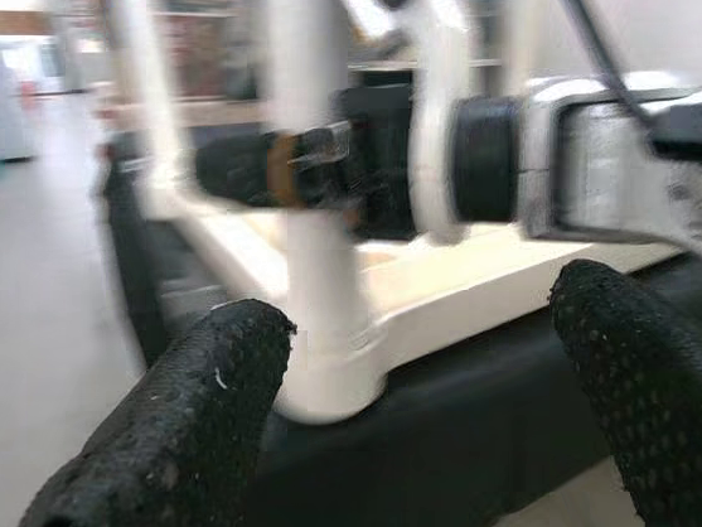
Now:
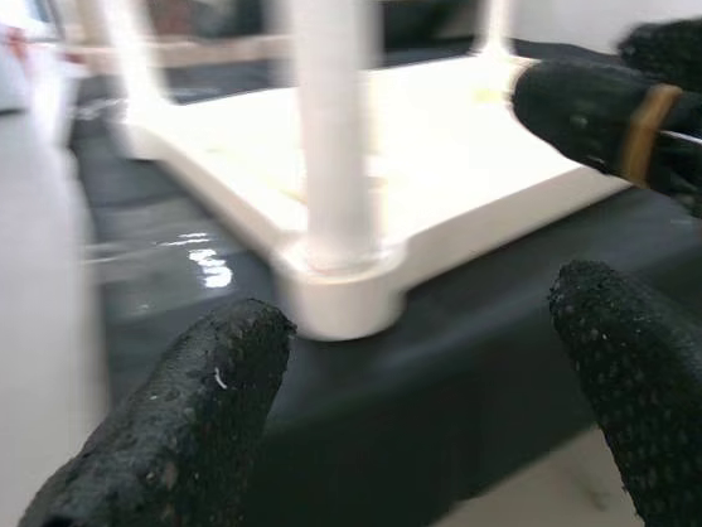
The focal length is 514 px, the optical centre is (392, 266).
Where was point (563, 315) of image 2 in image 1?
on the gripper
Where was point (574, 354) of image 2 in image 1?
on the gripper
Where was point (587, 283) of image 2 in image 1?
on the gripper
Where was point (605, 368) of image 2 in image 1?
on the gripper
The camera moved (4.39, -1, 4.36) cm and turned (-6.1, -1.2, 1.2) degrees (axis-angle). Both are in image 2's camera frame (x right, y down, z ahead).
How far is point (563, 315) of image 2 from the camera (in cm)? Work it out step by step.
Same point in image 1: it moves with the camera, so can't triangulate
Depth ≈ 9.5 cm
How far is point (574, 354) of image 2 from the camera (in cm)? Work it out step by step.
Same point in image 1: it moves with the camera, so can't triangulate
Depth ≈ 9.2 cm
